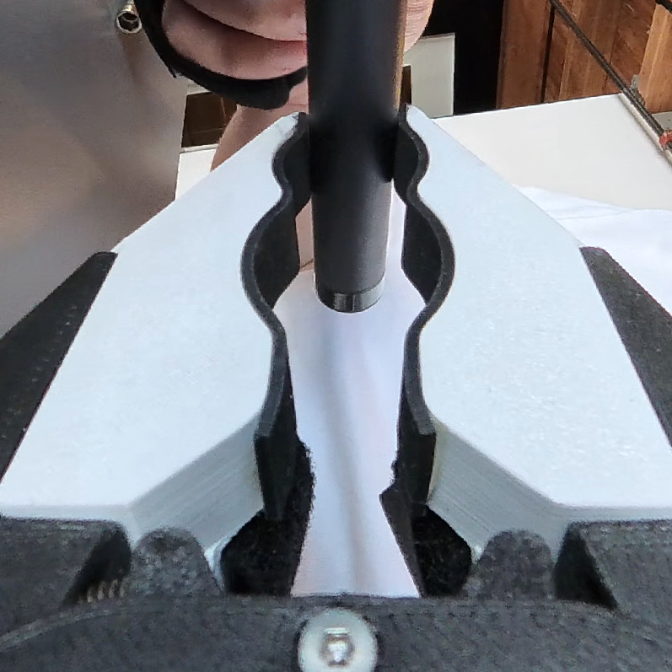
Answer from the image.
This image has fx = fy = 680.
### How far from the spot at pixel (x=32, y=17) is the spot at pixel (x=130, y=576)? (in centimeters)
roughly 16.5 cm

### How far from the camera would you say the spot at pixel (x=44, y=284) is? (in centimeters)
roughly 17.7 cm

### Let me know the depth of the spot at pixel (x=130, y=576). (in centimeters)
roughly 7.2 cm

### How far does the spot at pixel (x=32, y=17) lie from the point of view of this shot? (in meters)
roughly 0.176 m

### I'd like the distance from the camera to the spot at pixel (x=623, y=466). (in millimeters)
roughly 71 mm

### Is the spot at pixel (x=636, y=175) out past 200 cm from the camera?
yes

